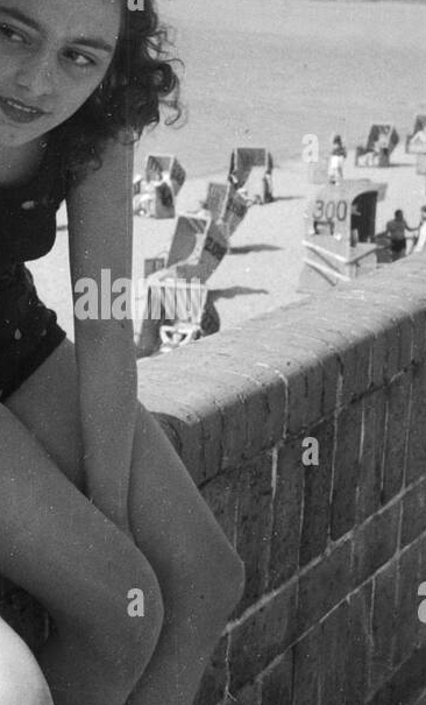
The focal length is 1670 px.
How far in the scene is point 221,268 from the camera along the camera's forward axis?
24.6 meters

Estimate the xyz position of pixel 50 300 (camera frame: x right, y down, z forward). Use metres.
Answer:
(-2.02, -0.65, 20.79)

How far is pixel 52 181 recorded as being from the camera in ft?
9.03

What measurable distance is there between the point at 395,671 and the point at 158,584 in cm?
175

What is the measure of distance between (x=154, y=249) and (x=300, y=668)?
2120 cm

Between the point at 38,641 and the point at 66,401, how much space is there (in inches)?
16.0

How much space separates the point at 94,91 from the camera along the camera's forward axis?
2.78 meters

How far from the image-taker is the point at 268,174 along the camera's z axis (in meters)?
33.4

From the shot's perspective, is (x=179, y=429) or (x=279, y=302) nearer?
(x=179, y=429)

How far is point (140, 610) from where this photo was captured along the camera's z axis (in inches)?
101

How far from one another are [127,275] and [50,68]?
374 millimetres

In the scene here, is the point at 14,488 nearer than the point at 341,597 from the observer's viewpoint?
Yes

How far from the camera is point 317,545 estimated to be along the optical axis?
3709 mm

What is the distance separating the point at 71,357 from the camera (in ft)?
9.55

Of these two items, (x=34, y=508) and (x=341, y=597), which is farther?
(x=341, y=597)

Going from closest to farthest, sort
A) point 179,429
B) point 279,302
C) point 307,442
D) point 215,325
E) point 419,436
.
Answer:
point 179,429
point 307,442
point 419,436
point 215,325
point 279,302

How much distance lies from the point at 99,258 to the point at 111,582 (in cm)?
56

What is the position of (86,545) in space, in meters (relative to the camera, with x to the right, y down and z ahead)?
(-0.19, 0.29, 2.52)

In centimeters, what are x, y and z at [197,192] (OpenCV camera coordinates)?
(-32, -319, 3349)

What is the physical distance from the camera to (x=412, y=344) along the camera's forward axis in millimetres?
4045

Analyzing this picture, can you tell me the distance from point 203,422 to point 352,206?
1904cm

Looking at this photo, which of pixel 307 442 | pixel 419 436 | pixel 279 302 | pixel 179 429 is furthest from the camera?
pixel 279 302

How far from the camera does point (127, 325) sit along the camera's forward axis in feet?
9.23
